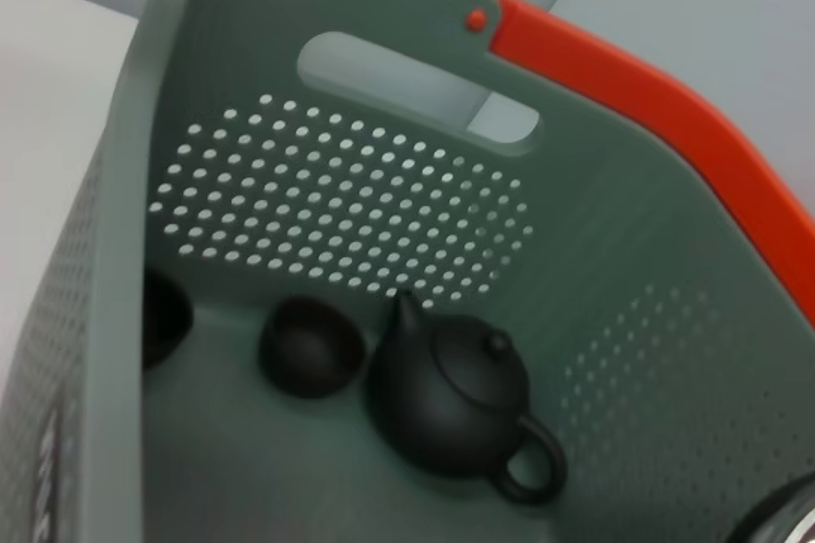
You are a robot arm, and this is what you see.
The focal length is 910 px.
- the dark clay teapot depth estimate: 0.400 meters
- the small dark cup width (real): 0.047 meters
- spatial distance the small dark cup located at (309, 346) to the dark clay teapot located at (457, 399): 0.072 meters
